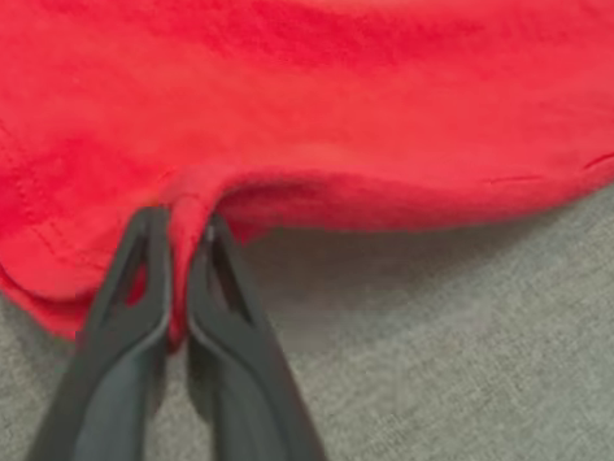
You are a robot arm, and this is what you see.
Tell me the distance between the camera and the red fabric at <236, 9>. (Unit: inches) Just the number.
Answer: 8.0
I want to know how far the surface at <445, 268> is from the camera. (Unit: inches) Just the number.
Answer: 7.9
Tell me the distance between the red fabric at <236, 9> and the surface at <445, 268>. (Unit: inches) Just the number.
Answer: 4.0
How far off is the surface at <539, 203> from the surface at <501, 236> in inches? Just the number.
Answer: 0.6
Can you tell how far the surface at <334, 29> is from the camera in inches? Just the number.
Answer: 8.5
